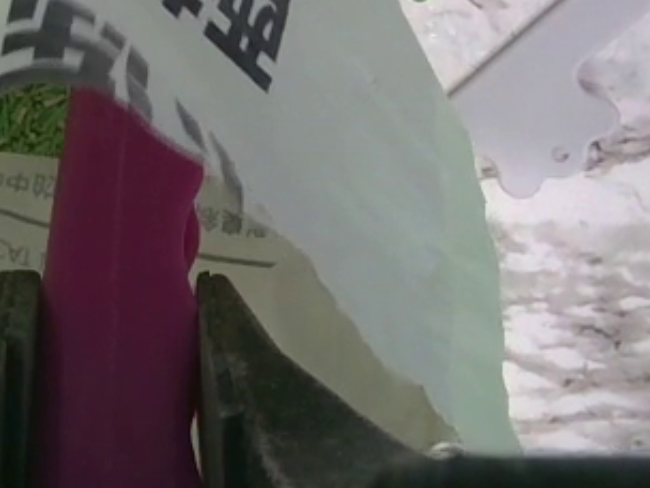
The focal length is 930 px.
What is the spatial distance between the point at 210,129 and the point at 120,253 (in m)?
0.03

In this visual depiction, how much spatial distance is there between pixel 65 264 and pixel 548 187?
0.897 ft

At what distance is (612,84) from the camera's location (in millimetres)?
343

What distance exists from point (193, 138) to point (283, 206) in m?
0.02

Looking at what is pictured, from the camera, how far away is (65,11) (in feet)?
0.42

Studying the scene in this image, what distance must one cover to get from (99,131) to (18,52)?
0.02m

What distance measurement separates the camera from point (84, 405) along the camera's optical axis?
10.8 centimetres

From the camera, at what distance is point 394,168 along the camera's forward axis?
159 mm

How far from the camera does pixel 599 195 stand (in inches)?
14.51

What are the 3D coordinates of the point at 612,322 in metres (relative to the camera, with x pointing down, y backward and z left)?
(0.030, -0.403, -0.113)

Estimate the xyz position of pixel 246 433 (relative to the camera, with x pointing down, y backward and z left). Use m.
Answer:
(0.017, -0.084, 0.007)

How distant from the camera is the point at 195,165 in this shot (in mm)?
131

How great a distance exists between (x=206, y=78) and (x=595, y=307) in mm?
290

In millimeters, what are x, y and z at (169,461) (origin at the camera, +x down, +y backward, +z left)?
(25, -106, 18)

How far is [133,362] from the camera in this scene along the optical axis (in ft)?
0.36

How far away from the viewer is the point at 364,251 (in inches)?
5.84

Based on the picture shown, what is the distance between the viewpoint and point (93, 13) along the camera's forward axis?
13.1 centimetres

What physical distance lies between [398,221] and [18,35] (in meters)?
0.07
